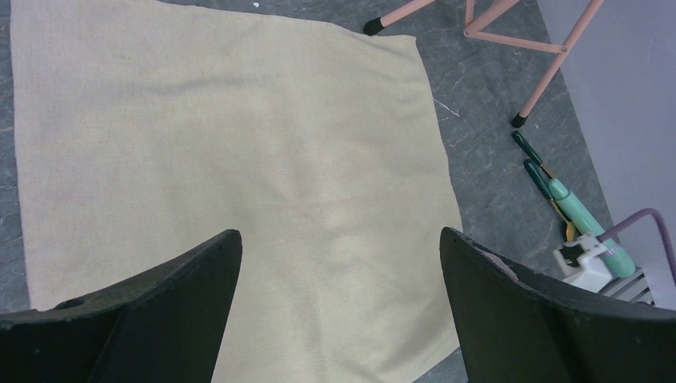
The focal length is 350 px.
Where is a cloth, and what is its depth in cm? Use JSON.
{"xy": [212, 121], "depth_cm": 37.9}
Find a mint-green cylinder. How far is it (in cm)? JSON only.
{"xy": [620, 265], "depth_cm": 62.1}
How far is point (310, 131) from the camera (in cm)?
43.1
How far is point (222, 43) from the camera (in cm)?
40.1
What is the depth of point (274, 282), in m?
0.375
